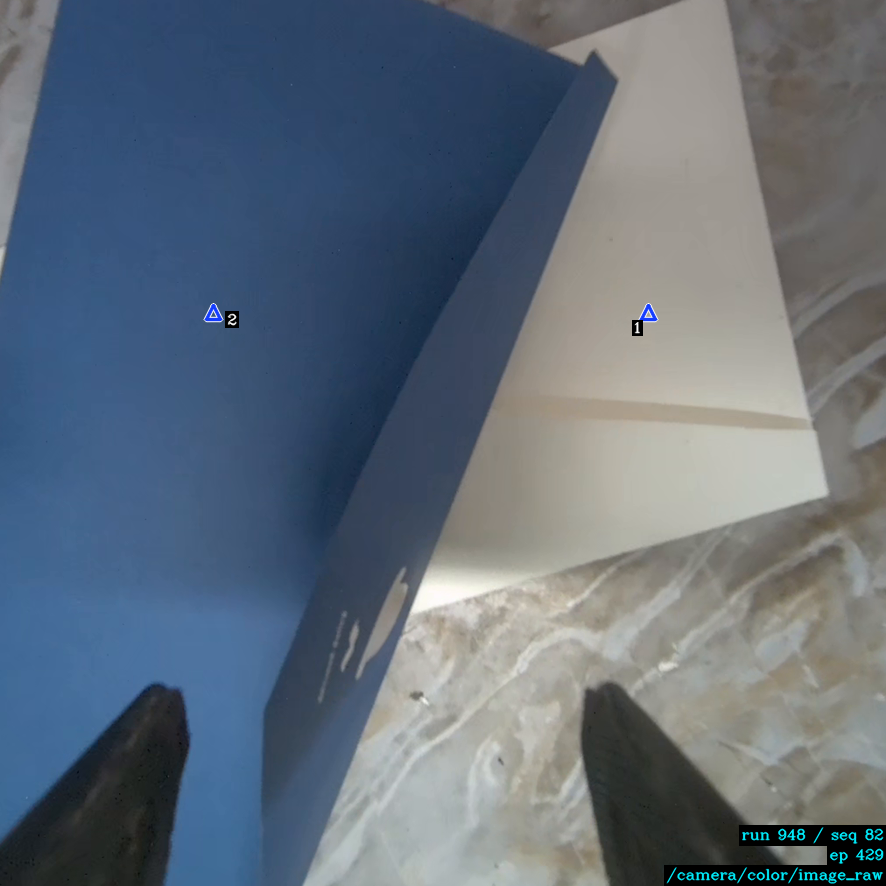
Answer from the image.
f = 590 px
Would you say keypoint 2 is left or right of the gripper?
The lateral correction needed for keypoint 2 is to the left.
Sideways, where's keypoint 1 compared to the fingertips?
Relative to the jaws, the side-to-side position of keypoint 1 is 6.0 centimeters right.
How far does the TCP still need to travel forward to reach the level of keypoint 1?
Looking down the gripper's axis, the fingertips are behind keypoint 1 by 6.7 centimeters.
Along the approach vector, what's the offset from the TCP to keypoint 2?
Projected onto the approach axis, the distance from the fingertips to keypoint 2 comes to 6.1 centimeters.
